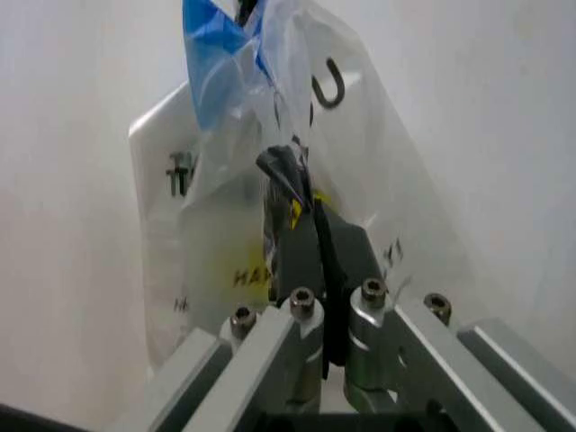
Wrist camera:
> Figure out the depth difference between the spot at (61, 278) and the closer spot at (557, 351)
Depth-wise, the spot at (61, 278) exceeds the spot at (557, 351) by 13.6cm.
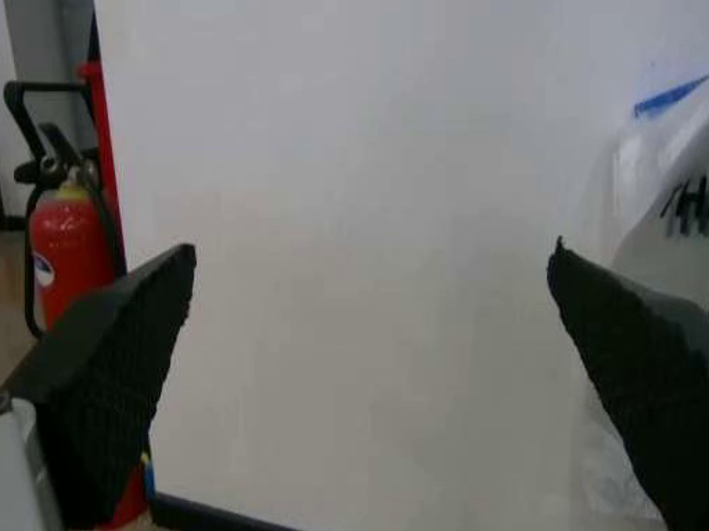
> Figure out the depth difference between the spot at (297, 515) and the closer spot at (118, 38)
Depth-wise, the spot at (297, 515) exceeds the spot at (118, 38) by 9.4cm.
